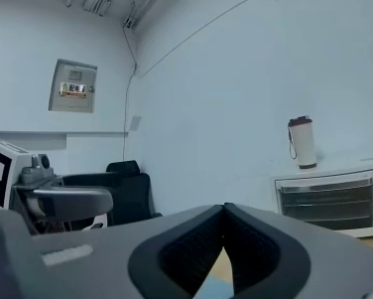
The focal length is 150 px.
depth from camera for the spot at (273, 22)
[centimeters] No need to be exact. 61 centimeters
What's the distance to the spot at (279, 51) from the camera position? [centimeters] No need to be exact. 62 centimeters
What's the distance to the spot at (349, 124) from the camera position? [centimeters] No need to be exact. 42 centimeters
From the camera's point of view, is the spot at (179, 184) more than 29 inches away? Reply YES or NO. YES
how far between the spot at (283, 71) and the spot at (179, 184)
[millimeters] 1176 millimeters
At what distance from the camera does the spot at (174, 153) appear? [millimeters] 1357 millimeters
